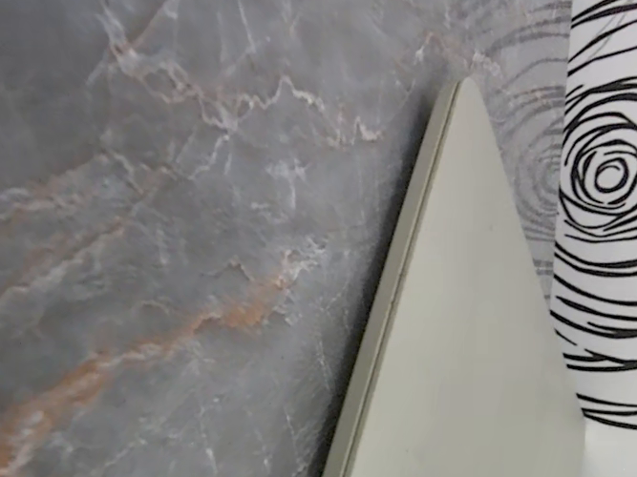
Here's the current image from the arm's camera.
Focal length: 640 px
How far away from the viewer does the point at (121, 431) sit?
Roughly 107 millimetres from the viewpoint.
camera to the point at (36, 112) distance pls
Maybe 94 millimetres.
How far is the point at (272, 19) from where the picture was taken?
Around 145 millimetres.
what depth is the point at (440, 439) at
Estimated at 200 millimetres.
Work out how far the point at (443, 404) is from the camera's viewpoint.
201 millimetres.
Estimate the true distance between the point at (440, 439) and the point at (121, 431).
Estimated: 122 millimetres.
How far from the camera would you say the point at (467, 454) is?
The depth is 223 millimetres.
